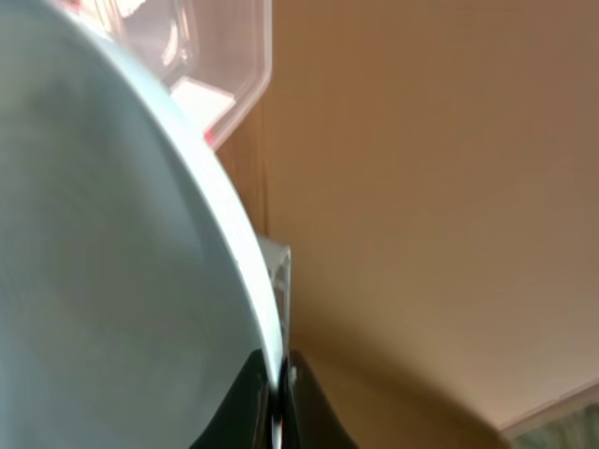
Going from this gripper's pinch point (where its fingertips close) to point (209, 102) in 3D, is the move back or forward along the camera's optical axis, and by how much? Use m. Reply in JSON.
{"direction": "forward", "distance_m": 0.285}

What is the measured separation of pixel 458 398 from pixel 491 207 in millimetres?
768

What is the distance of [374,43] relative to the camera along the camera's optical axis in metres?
0.527

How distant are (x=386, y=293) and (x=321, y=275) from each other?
157 mm

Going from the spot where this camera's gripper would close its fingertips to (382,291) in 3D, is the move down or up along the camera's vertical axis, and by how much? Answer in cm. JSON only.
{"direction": "down", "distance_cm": 11.8}

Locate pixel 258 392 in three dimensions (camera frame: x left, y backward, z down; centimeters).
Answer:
(0.7, -7.0, 2.9)

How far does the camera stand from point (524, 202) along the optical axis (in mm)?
621

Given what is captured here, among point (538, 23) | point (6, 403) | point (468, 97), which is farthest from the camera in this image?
point (468, 97)

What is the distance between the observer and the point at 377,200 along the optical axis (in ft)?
2.407

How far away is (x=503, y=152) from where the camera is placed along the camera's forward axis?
0.575 metres

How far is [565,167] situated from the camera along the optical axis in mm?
558

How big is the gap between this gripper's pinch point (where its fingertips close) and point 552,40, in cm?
51.8

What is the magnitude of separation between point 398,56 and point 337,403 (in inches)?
42.48

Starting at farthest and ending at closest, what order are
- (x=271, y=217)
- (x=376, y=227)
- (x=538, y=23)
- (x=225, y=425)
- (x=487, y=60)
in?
(x=271, y=217) > (x=376, y=227) > (x=487, y=60) > (x=538, y=23) > (x=225, y=425)

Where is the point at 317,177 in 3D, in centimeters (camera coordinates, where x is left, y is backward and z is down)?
(-3.2, -74.9, -8.6)

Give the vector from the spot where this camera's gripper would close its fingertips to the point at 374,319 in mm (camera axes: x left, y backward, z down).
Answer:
(-195, -940, 208)

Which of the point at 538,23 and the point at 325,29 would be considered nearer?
the point at 538,23

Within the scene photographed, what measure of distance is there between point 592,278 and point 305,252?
0.534 metres

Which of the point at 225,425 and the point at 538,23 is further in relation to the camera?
the point at 538,23

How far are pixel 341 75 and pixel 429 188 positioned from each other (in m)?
0.236

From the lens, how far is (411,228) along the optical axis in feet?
2.465

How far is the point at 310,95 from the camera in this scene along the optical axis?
623mm

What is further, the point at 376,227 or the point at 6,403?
the point at 376,227

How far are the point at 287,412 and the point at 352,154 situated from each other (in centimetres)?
63.5

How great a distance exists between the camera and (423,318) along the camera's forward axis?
3.112 feet

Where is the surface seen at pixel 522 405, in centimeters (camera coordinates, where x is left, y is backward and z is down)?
(-58.2, -107.8, 47.5)

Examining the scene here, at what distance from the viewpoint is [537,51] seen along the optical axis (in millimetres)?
471
